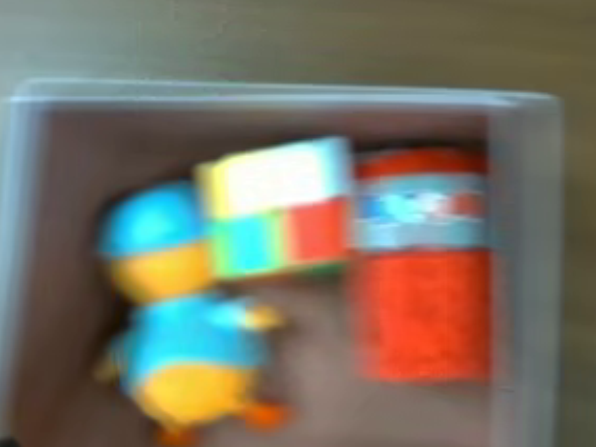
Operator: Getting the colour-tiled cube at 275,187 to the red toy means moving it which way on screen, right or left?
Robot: right
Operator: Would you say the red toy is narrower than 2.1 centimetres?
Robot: no
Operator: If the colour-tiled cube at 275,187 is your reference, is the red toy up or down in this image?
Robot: down
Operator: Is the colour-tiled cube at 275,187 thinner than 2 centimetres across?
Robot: no
